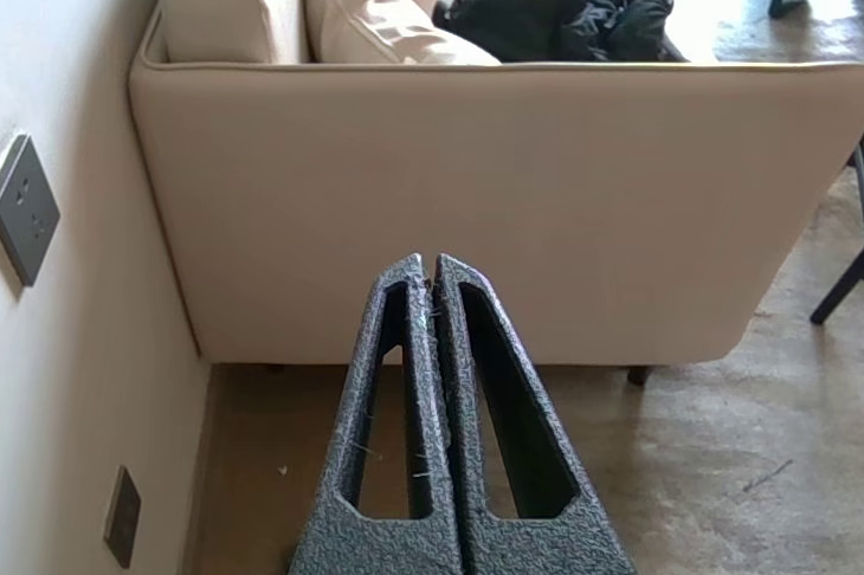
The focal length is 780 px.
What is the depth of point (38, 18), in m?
0.624
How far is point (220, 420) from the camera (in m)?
1.329
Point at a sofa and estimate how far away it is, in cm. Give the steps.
Location: (491, 195)
Endpoints: (137, 124), (863, 127)
Apparent size = sqrt((863 - 137)**2 + (127 - 124)**2) = 726 px
Actual size ~ 82.7 cm
Distance from the camera = focal length * actual size / apparent size = 780 * 82.7 / 726 = 88.9 cm
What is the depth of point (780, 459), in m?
1.282
